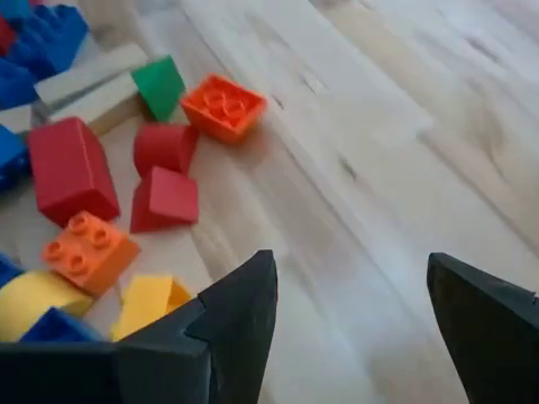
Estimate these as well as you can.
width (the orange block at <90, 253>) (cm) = 3.6
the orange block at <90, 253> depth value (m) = 0.184
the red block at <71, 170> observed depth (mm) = 198
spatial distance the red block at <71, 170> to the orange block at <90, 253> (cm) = 4.9
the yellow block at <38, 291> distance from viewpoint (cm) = 17.4
